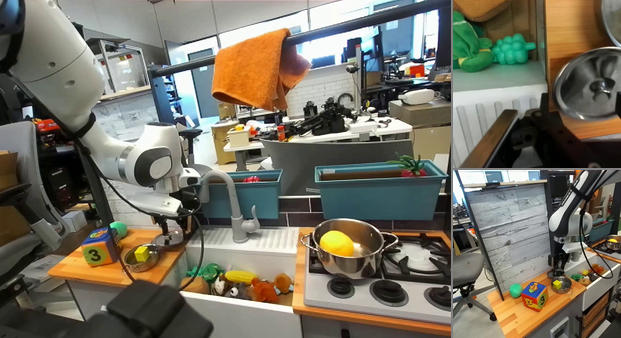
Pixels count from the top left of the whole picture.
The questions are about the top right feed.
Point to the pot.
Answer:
[619,18]

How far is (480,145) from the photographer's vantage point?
92mm

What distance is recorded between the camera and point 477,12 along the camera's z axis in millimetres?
189

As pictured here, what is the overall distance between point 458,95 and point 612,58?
15.8 cm

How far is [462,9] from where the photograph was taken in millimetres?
185

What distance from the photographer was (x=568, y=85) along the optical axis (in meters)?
0.178

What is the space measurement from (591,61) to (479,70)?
0.143 meters

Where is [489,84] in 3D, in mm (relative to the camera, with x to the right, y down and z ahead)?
(-51, 0, 191)

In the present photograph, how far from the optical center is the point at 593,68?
170mm

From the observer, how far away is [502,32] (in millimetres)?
253

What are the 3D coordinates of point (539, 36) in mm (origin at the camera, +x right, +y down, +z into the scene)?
(4, -58, 208)

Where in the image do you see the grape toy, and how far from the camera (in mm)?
[512,49], 231 mm

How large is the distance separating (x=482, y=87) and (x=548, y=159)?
4.39 inches

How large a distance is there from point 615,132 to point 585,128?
4.5cm

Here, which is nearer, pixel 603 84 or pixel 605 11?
pixel 605 11

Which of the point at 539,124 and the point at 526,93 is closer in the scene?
the point at 539,124

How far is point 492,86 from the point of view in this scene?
18.5 cm

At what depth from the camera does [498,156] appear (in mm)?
86

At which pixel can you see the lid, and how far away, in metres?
(585, 86), 0.178 metres

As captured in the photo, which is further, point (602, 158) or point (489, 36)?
point (489, 36)

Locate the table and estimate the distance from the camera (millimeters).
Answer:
(571, 28), 165 millimeters
